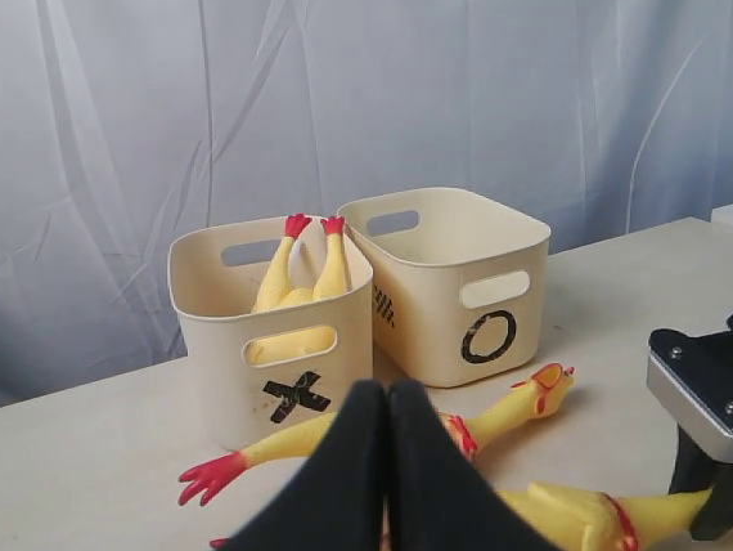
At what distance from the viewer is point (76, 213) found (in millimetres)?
790

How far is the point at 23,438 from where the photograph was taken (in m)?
0.624

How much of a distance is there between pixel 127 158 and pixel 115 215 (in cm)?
7.5

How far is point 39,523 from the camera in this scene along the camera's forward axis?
1.703 ft

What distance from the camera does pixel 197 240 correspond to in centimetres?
70.1

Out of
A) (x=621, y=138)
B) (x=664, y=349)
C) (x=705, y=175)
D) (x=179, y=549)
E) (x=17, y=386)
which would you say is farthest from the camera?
(x=705, y=175)

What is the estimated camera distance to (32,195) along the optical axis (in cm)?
76.8

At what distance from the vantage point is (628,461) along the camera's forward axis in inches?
21.11

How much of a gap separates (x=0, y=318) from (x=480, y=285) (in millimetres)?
608

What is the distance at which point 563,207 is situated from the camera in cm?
110.0

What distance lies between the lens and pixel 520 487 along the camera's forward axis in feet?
1.698

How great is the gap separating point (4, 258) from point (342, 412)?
0.817 metres

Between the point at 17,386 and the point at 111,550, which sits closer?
the point at 111,550

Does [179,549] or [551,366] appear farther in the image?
[551,366]

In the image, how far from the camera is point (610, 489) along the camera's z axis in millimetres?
507

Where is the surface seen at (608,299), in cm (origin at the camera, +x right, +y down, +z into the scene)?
(31.2, 3.0, 81.1)

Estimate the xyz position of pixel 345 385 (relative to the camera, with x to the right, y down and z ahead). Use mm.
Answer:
(-19, 99, 574)

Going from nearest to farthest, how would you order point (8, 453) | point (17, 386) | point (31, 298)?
1. point (8, 453)
2. point (31, 298)
3. point (17, 386)

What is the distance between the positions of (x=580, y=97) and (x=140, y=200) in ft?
2.280

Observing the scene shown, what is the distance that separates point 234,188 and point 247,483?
0.428 meters

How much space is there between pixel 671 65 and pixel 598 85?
142 millimetres

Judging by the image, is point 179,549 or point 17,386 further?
point 17,386

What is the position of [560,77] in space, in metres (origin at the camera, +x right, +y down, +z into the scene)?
(0.306, -0.313, 0.990)
